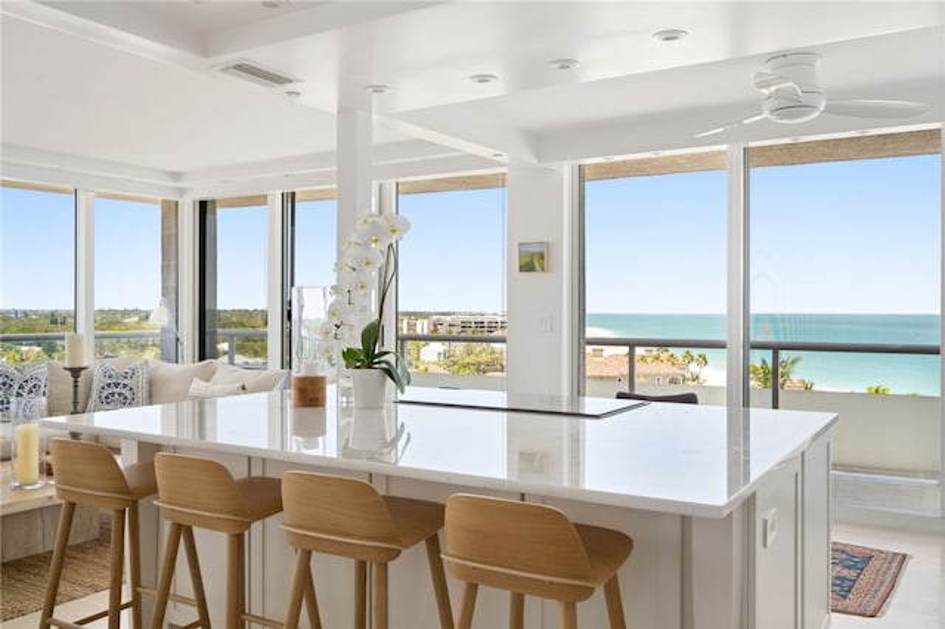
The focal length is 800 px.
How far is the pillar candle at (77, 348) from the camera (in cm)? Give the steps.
Opposite edges: (76, 332), (76, 367)
Real size ≈ 19.7 cm
Size in the image = 367 - 332 = 35 px
Distance = focal length × real size / size in the image = 800 × 19.7 / 35 = 450.3 cm
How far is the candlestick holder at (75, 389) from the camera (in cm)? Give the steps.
Opposite edges: (75, 366), (76, 414)
Real size ≈ 27.8 cm
Size in the image = √((76 - 75)² + (414 - 366)²) = 48 px
Distance = focal length × real size / size in the image = 800 × 27.8 / 48 = 463.3 cm
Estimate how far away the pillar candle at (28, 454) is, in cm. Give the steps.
Opposite edges: (27, 423), (26, 486)
Real size ≈ 32.4 cm
Size in the image = √((27 - 26)² + (486 - 423)²) = 63 px
Distance = focal length × real size / size in the image = 800 × 32.4 / 63 = 411.4 cm
